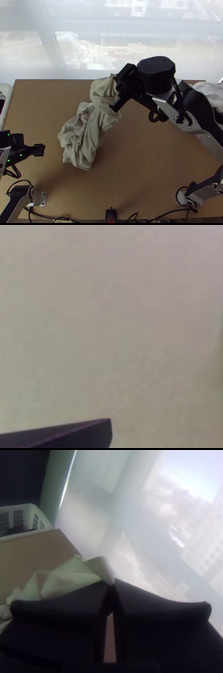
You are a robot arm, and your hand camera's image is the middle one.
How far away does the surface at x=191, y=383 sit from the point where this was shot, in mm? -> 230 millimeters.
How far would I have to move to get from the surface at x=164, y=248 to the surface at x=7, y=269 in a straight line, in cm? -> 19.3 centimeters.
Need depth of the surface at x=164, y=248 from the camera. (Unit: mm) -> 297 millimeters.
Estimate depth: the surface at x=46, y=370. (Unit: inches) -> 9.8 inches.
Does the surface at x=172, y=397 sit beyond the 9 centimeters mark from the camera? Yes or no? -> Yes.
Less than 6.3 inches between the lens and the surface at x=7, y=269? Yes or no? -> No.
